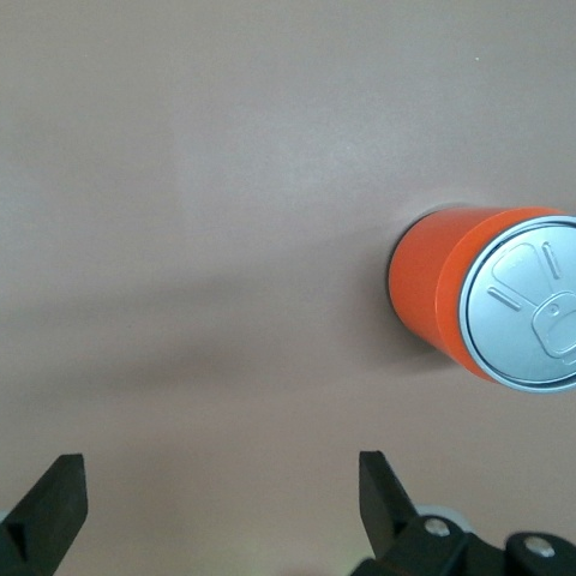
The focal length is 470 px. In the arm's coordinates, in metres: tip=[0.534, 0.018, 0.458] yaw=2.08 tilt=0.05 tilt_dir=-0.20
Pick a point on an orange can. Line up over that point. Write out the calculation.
Orange can: at (509, 306)
Where the gripper would land: (253, 280)
Gap right in the image ≈ 0.241 m
Gap up in the image ≈ 0.002 m
Image right, in the arm's axes = (cos(yaw), sin(yaw)) = (cos(2.08), sin(2.08)) = (-0.487, 0.873)
Image up, in the arm's axes = (-sin(yaw), cos(yaw)) = (-0.873, -0.487)
Move = gap right × image right + gap up × image up = 0.241 × (-0.487, 0.873) + 0.002 × (-0.873, -0.487) = (-0.119, 0.209) m
New position = tip + move = (0.534, 0.018) + (-0.119, 0.209) = (0.415, 0.227) m
Length of the move = √((-0.119)² + 0.209²) = 0.241 m
Lined up before moving (within 0.02 m)? 0.241 ≥ 0.02, so no
